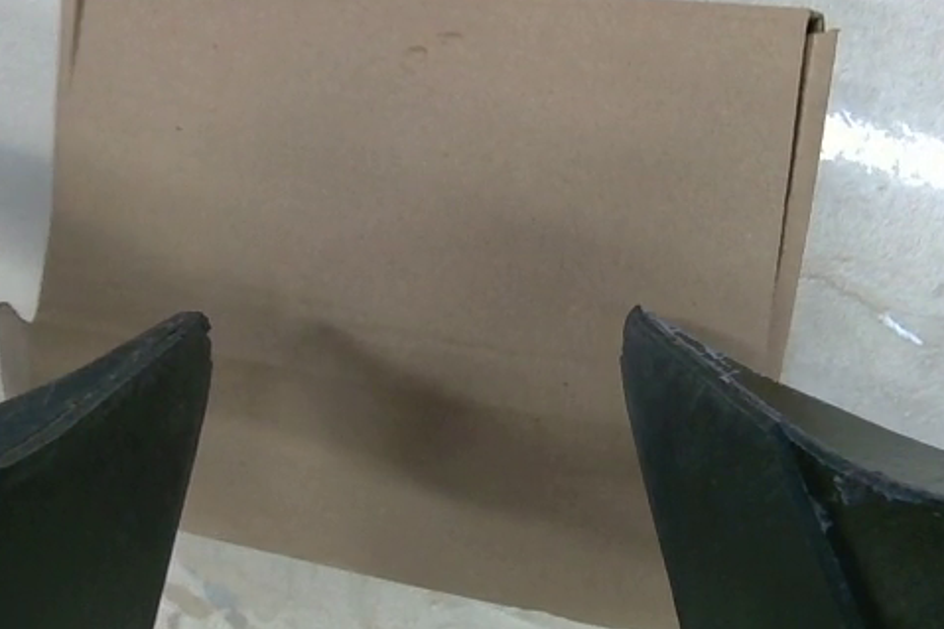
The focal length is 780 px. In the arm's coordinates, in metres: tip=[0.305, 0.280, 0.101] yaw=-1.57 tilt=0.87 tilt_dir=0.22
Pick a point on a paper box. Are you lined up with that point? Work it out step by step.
Paper box: pixel (414, 194)
Going straight down, the gripper lands at: (444, 310)
Error right in the image: about -0.007 m
Error up in the image: about 0.026 m
Image right, in the arm's axes = (cos(yaw), sin(yaw)) = (cos(-1.57), sin(-1.57)) = (0.001, -1.000)
Image up, in the arm's axes = (-sin(yaw), cos(yaw)) = (1.000, 0.001)
Move = error right * image right + error up * image up = -0.007 * (0.001, -1.000) + 0.026 * (1.000, 0.001) = (0.026, 0.007) m
Goal = tip + move = (0.305, 0.280) + (0.026, 0.007) = (0.331, 0.287) m
Length of the move = sqrt(0.026^2 + 0.007^2) = 0.027 m
Lined up (within 0.02 m)? 0.027 >= 0.02, so no
